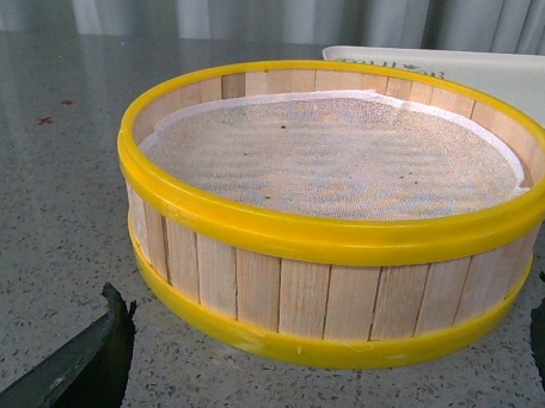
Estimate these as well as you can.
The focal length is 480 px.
(1) Which of these is closer to the viewer: the spot at pixel (x=347, y=238) or the spot at pixel (x=10, y=1)?
Solution: the spot at pixel (x=347, y=238)
(2) Estimate depth: the spot at pixel (x=440, y=309). Roughly is fine.
Solution: 18 cm
(3) I'm checking: the spot at pixel (x=258, y=193) further than 40 cm from the camera? (yes/no)
Solution: no
(4) How far off is the spot at pixel (x=258, y=193) from the spot at pixel (x=149, y=134)? Roughly is fine.
Solution: 7 cm
(5) Is it the case that the spot at pixel (x=149, y=134) is closer to the camera than the spot at pixel (x=441, y=60)? (yes/no)
Solution: yes
(6) Tell me the distance between the camera and the spot at pixel (x=513, y=181). Roughly is fine.
Solution: 25 cm
(7) Give me the direct distance from the spot at pixel (x=441, y=60) to the spot at pixel (x=440, y=309). Roughly is fine.
Solution: 56 cm
